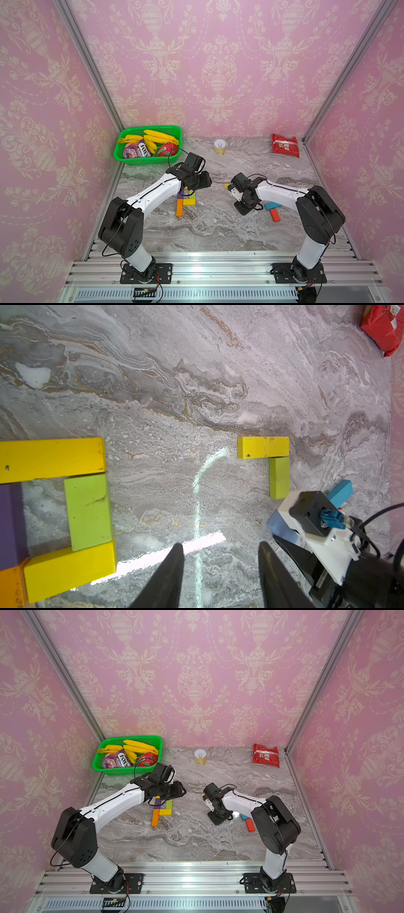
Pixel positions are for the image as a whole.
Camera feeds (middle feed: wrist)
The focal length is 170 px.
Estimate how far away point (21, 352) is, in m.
0.140
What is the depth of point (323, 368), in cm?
33.1
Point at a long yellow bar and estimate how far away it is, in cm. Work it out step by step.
Position in the image: (42, 461)
Endpoints: (41, 440), (44, 478)
Size in the image = √((44 - 41)² + (478 - 440)²) = 38 px
Physical size ≈ 2.9 cm
Distance from the camera = focal length × physical size / size in the image = 170 × 2.9 / 38 = 13.0 cm
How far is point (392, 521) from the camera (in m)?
0.542
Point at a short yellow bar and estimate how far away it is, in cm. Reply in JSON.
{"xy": [262, 447], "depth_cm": 24.6}
